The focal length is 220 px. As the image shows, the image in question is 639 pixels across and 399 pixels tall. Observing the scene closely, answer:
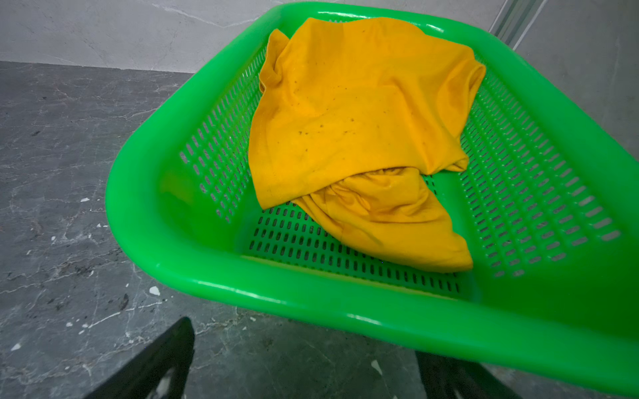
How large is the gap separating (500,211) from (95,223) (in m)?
0.328

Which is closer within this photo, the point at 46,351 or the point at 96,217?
the point at 46,351

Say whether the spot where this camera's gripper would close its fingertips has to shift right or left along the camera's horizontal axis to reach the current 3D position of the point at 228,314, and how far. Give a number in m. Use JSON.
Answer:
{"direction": "left", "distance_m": 0.057}

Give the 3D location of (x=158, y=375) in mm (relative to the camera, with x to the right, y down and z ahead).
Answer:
(-49, 53, 73)

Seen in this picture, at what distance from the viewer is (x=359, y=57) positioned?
0.817ft

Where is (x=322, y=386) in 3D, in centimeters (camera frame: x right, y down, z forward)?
(0.8, 10.4, 13.4)

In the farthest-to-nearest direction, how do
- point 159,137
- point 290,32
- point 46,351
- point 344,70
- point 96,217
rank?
point 290,32
point 344,70
point 96,217
point 46,351
point 159,137

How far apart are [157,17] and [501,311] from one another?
1.623ft

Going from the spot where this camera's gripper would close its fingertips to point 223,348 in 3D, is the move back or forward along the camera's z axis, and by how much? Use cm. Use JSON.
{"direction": "forward", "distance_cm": 4.7}

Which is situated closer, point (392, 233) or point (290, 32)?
point (392, 233)

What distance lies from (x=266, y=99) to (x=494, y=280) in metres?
0.230

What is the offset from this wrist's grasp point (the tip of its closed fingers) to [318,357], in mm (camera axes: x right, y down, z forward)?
(5, 43, 47)

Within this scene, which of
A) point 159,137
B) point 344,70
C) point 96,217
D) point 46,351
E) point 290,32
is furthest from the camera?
point 290,32

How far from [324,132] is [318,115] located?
0.084ft

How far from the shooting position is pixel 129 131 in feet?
0.876

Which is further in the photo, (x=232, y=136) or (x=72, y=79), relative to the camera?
(x=72, y=79)

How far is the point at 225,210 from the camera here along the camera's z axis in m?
0.161

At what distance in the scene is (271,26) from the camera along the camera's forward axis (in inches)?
9.54

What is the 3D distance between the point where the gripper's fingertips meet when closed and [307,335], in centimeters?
6.4

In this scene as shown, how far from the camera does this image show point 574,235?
118 mm

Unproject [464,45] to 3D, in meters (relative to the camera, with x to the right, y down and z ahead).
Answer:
(0.174, -0.162, 0.252)

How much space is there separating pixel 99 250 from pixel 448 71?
353mm

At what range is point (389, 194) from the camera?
0.174m

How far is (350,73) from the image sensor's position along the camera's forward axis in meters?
0.247

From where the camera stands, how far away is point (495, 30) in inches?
13.50

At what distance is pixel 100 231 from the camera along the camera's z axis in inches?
7.36

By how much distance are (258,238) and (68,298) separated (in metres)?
0.133
